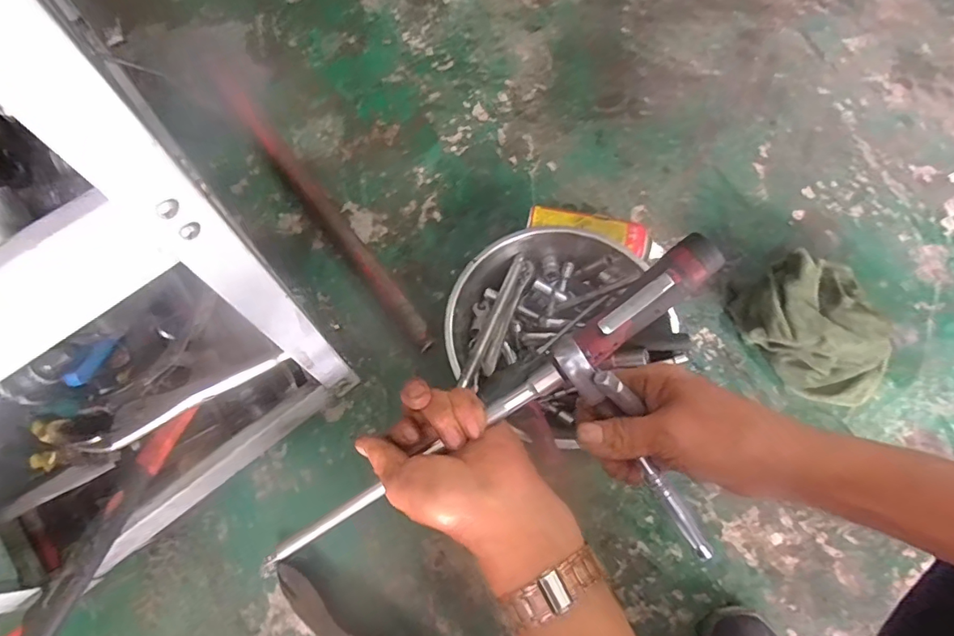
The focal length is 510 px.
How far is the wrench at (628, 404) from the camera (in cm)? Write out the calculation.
Edges: (555, 343), (713, 553)
True size parallel to the image plane ≈ 17.2 cm
Apparent size = √((713 - 555)² + (553 - 343)²) = 263 px
Depth = focal length · true size / apparent size = 510 · 17.2 / 263 = 33.4 cm
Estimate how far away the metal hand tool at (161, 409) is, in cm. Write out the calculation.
Edges: (61, 430), (288, 359)
True size parallel to the image plane ≈ 22.2 cm
Apparent size = √((288 - 61)² + (430 - 359)²) = 238 px
Depth = focal length · true size / apparent size = 510 · 22.2 / 238 = 47.6 cm
